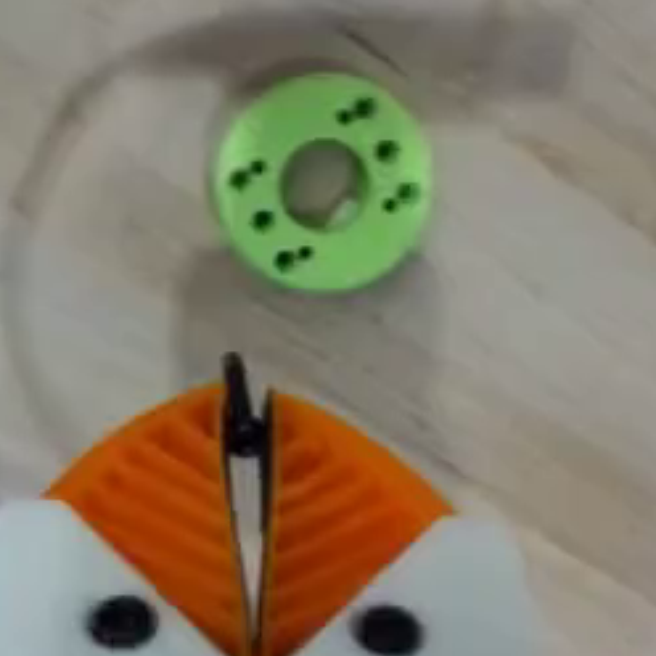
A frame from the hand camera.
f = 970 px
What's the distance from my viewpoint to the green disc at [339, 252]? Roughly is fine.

The camera is 40 cm from the green disc at [339, 252].

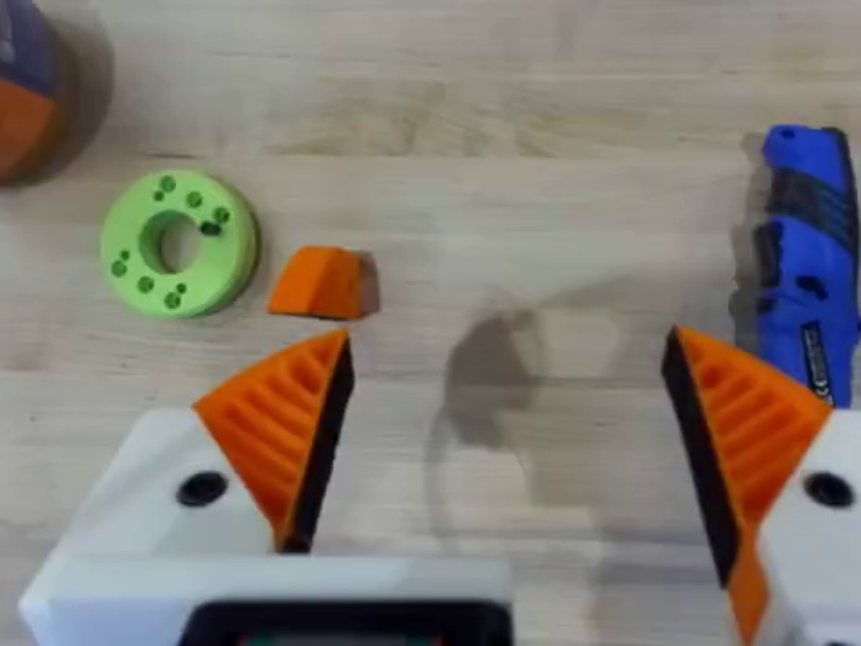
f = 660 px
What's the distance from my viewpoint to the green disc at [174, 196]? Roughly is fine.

The camera is 38 cm from the green disc at [174, 196].

